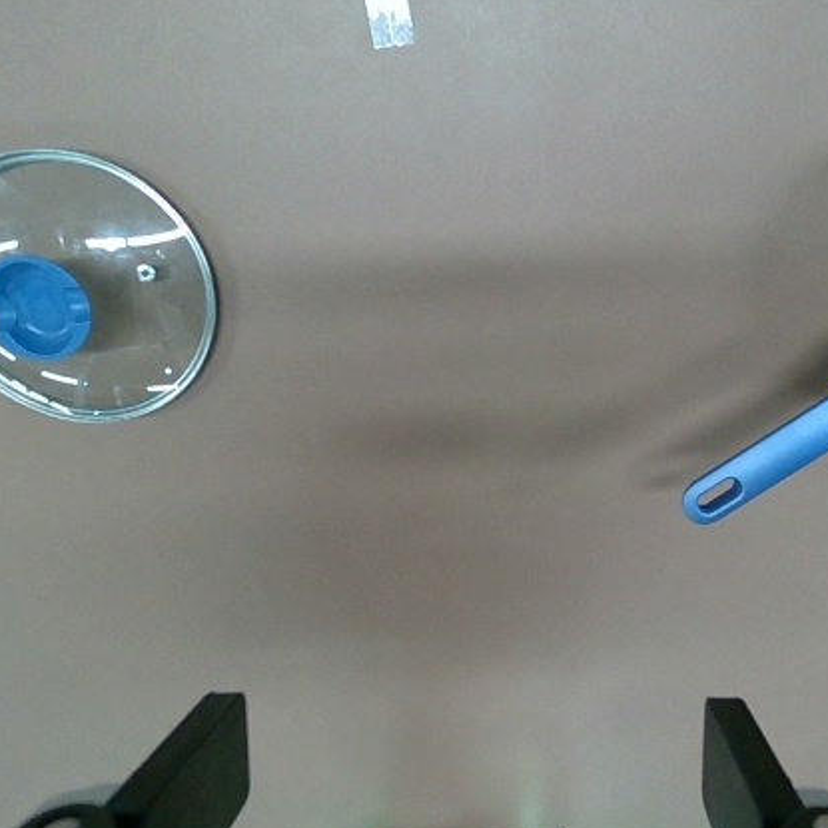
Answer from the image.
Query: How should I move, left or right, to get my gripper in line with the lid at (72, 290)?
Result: left
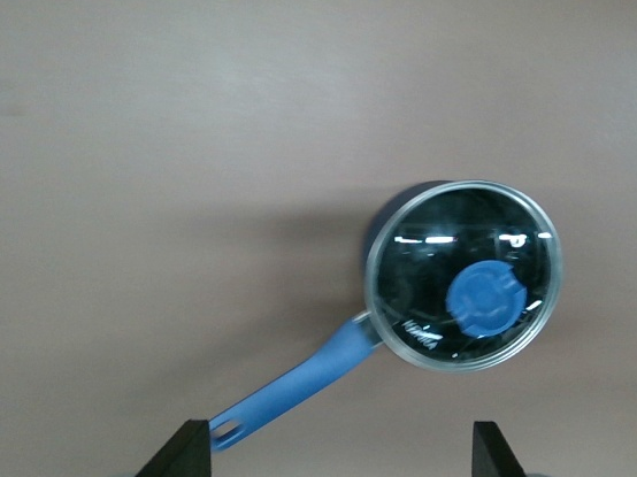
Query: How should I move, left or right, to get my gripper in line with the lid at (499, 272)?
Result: right
